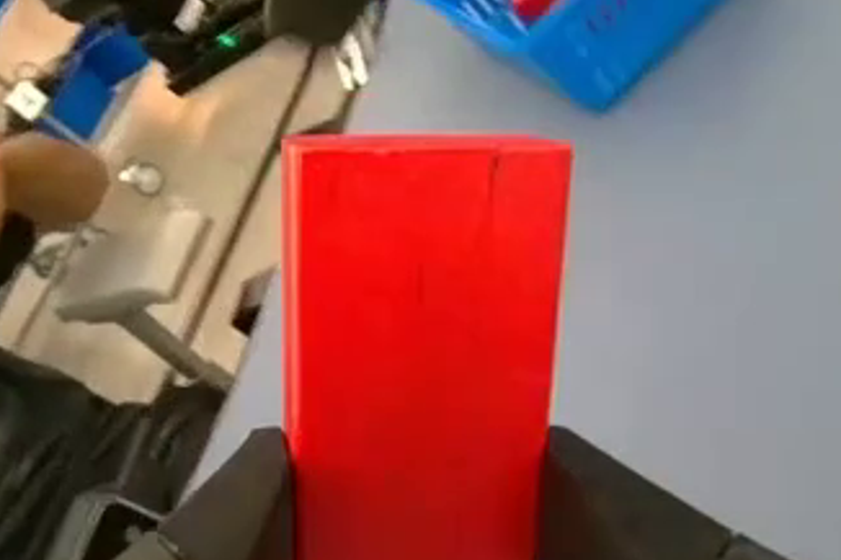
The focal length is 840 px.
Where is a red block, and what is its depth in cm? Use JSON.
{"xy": [421, 215], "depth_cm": 9.3}
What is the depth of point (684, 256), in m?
0.27
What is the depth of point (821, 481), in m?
0.21
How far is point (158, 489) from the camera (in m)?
0.41
